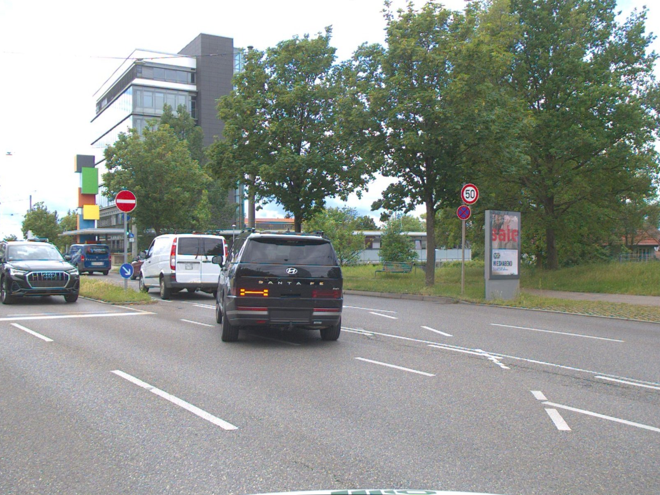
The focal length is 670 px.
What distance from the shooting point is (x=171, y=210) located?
42241 millimetres

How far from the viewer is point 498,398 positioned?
6.77 metres

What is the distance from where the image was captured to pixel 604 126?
27.4 meters

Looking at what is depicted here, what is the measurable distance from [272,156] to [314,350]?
1801cm

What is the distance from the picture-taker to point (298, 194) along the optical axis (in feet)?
95.7

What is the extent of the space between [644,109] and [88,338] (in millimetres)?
23672

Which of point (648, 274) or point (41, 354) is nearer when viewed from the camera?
point (41, 354)

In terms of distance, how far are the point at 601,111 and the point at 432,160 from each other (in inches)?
326

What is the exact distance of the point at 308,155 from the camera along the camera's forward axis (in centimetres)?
2647

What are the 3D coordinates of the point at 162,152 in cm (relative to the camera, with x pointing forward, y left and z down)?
(4062, 1012, -547)

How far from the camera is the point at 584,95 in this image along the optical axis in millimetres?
24374

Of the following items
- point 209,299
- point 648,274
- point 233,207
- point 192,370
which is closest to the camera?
point 192,370

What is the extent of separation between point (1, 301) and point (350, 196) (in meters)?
16.7

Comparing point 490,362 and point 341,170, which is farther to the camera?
point 341,170

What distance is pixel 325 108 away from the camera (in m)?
26.6

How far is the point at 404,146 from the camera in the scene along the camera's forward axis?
67.3ft

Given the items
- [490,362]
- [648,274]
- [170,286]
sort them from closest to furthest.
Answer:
1. [490,362]
2. [170,286]
3. [648,274]

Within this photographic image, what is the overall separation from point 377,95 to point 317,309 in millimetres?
12671

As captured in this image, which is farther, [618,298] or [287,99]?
[287,99]

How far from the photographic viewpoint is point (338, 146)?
26.2 meters

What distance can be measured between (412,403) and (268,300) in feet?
11.1

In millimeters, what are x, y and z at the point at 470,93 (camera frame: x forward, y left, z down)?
(20477, -4346, -4562)

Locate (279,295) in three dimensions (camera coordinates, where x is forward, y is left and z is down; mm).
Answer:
(9462, 710, 642)
